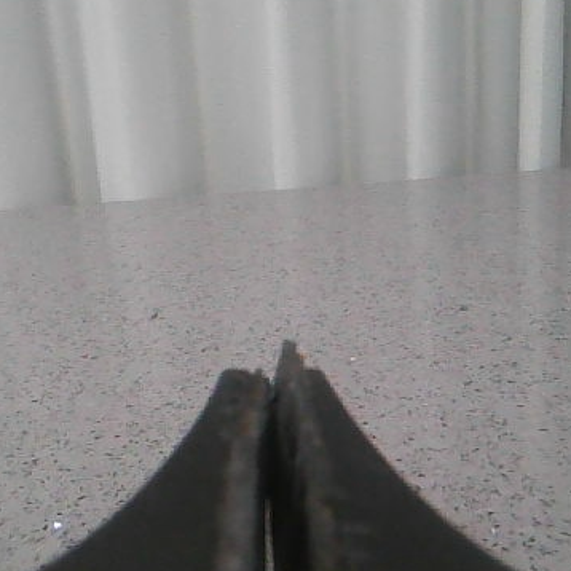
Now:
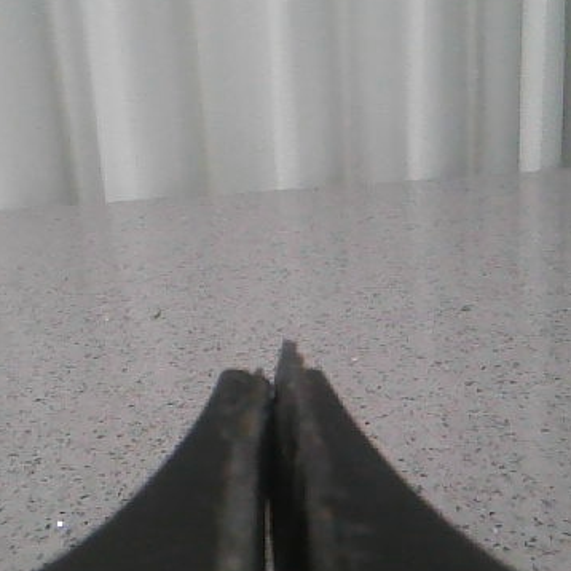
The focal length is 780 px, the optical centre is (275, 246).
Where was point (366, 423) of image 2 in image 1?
[364, 423]
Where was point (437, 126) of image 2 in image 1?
[435, 126]
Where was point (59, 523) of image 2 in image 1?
[56, 525]
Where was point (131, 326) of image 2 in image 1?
[129, 326]
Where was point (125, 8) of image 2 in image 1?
[122, 8]
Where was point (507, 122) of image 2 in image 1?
[506, 121]
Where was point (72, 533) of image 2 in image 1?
[69, 534]
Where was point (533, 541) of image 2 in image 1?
[532, 541]
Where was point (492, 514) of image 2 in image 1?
[490, 514]
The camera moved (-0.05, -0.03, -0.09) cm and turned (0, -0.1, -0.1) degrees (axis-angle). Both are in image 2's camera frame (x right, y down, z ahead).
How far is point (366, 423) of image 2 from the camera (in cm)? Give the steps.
Match in image 1: (364, 423)
Lens distortion: small
With the camera's turn undone = (364, 423) rotated by (0, 0.1, 0.1) degrees = (365, 423)
Disparity in x = 365 - 366 = -1 px, too small to triangulate
Depth ~ 33.3 cm
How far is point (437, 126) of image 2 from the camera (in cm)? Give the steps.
Match in image 1: (435, 126)
Lens distortion: small
With the camera's turn undone = (435, 126) rotated by (0, 0.1, 0.1) degrees = (437, 126)
Disparity in x = 437 - 437 = 0 px, too small to triangulate
Depth ~ 75.7 cm
